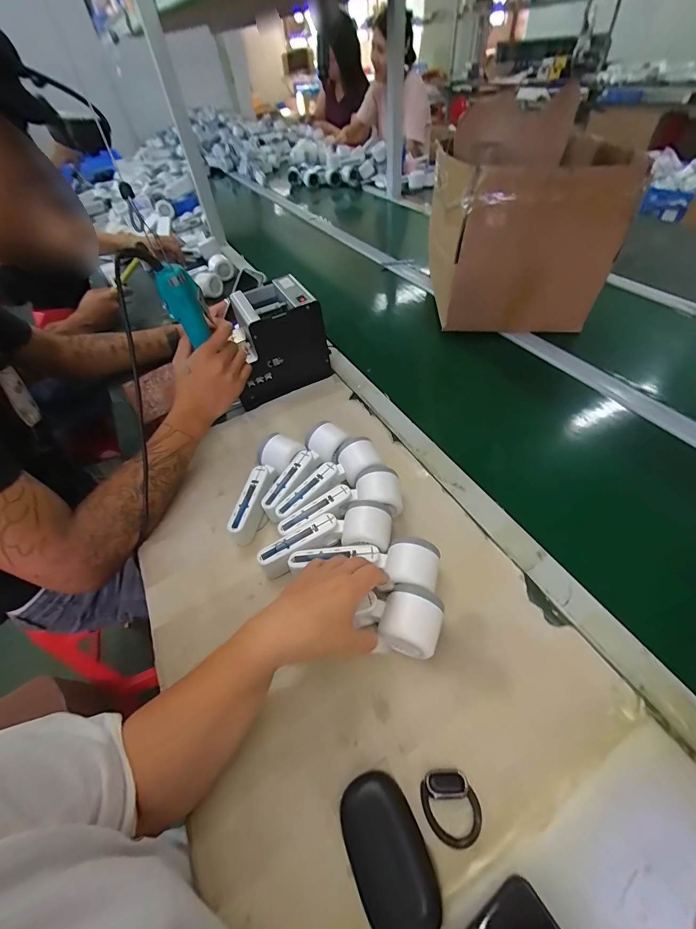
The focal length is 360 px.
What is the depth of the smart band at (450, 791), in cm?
29.4
